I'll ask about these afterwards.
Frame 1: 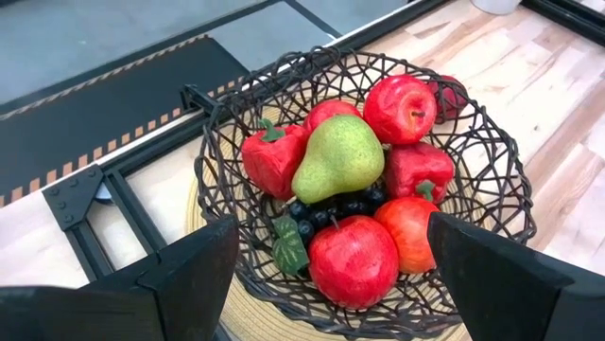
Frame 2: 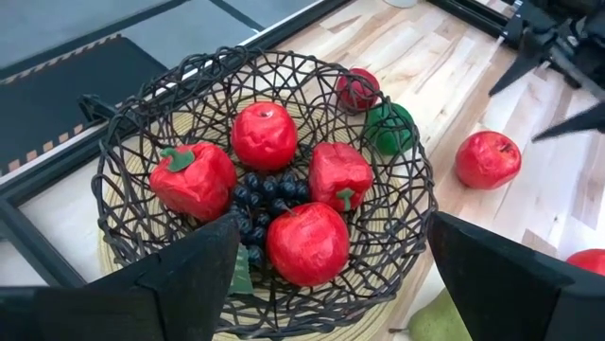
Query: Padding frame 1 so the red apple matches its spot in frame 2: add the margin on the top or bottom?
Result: Bottom
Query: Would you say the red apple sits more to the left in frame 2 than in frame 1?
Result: No
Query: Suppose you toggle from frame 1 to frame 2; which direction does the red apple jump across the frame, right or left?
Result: Right
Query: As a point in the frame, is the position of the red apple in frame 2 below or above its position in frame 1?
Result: Above
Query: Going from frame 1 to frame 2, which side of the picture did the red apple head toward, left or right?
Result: Right
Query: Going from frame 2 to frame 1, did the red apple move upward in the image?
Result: No
